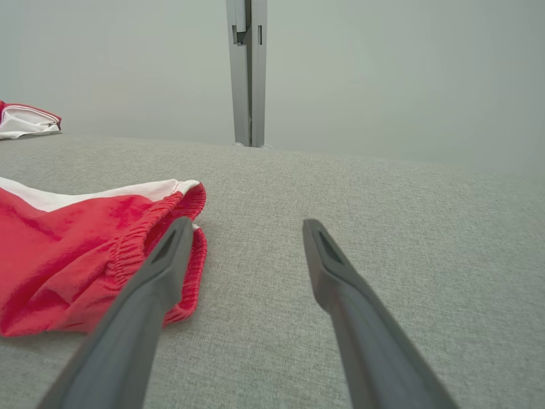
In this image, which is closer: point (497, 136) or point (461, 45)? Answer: Of point (497, 136) and point (461, 45), the shallower in depth is point (461, 45).
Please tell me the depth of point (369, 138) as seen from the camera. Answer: Looking through the camera, point (369, 138) is about 67.1 cm away.
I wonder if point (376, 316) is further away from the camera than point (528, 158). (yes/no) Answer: No.
